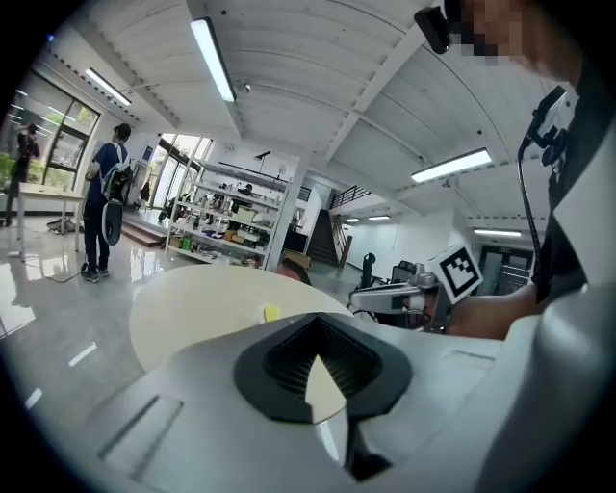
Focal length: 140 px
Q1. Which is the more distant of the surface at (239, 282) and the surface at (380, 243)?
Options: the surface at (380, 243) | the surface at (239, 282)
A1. the surface at (380, 243)

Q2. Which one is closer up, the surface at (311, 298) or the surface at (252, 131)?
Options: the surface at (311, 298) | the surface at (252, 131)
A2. the surface at (311, 298)

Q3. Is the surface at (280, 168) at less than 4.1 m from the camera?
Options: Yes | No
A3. Yes

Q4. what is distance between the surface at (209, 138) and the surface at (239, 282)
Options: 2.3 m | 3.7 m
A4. 3.7 m

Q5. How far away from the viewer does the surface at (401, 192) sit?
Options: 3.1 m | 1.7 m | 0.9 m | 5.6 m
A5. 3.1 m

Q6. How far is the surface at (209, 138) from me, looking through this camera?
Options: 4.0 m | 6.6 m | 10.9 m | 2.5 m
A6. 2.5 m

